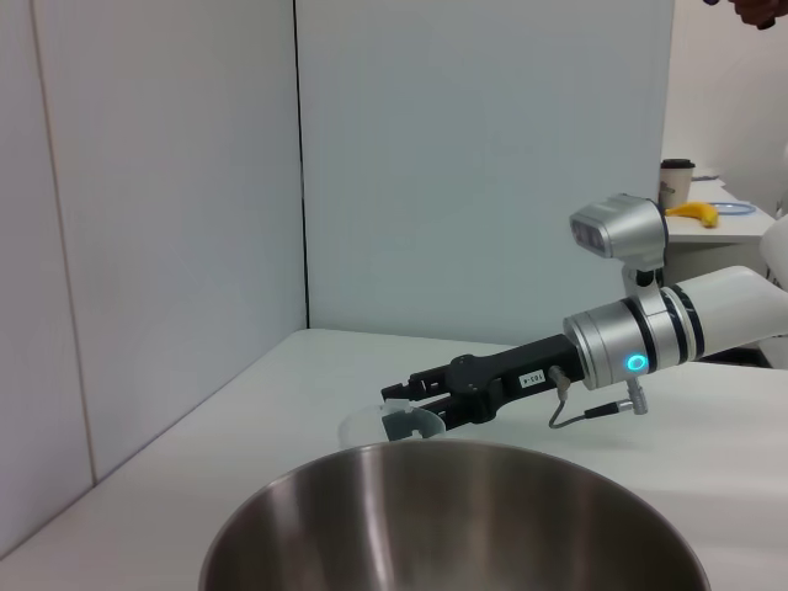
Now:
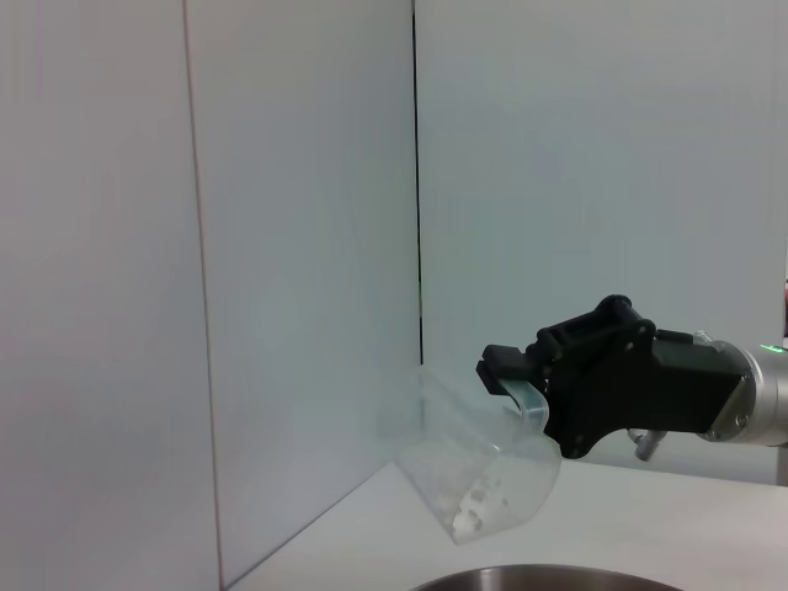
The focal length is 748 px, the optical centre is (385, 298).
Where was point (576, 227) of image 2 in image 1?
[465, 103]
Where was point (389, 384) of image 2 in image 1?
[274, 268]
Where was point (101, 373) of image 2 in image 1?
out of view
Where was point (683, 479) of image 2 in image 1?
hidden
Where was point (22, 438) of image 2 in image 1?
out of view
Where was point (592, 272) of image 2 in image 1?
[480, 152]
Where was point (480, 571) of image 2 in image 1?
[360, 449]
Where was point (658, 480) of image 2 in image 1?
hidden
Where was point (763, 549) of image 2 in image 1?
[630, 416]
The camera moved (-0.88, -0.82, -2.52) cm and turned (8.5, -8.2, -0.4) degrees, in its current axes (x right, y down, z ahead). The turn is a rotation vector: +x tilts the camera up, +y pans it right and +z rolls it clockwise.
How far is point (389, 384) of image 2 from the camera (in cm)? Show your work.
Same point in image 1: (274, 268)
Lens distortion: small
With the camera's turn undone = (274, 268) rotated by (-8.5, 8.2, 0.4) degrees = (382, 379)
Disparity in x = 382 - 389 = -7 px, too small to triangulate
Depth by eye: about 86.2 cm
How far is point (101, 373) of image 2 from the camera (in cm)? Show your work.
Same point in image 1: out of view, so can't triangulate
Depth by eye: about 47.6 cm
